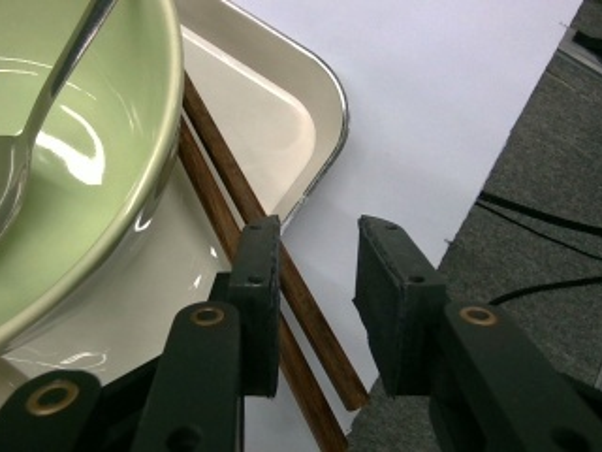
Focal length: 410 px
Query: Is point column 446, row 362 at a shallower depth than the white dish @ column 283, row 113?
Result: yes
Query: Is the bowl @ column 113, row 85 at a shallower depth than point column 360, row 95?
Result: yes
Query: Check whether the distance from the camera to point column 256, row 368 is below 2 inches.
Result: no
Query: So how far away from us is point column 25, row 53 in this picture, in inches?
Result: 4.9
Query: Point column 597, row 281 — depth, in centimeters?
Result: 85.4
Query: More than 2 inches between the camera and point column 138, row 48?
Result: yes
